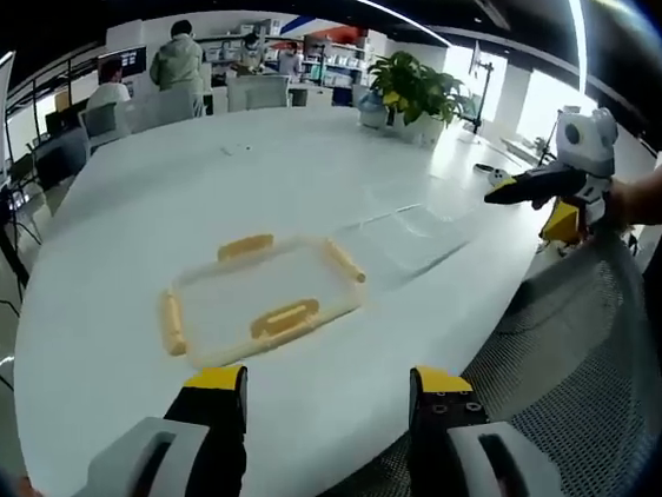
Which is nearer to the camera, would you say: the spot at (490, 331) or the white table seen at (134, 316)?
white table seen at (134, 316)
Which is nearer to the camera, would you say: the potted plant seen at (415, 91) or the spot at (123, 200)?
spot at (123, 200)
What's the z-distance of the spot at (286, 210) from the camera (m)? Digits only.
0.353
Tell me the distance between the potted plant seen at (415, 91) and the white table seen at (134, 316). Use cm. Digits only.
88.9
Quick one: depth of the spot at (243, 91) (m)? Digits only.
1.543
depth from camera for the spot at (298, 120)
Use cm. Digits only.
84.1
